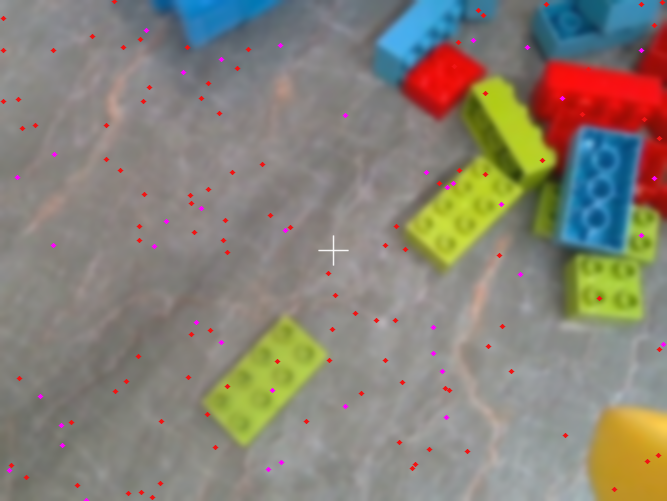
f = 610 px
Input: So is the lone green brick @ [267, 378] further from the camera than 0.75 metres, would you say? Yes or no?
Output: no
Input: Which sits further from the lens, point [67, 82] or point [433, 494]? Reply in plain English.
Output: Point [67, 82] lies farther out.
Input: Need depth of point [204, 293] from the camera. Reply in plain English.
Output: Around 0.343 metres.
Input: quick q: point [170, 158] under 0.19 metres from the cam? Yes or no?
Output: no
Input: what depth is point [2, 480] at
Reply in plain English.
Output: Roughly 0.307 metres from the viewpoint.
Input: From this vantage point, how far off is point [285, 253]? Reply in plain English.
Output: 0.352 metres.
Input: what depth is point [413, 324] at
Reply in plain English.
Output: Around 0.340 metres.
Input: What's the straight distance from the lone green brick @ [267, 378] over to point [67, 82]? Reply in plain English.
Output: roughly 0.243 metres
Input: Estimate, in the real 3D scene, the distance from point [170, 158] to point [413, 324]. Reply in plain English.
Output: Estimated: 0.179 metres.
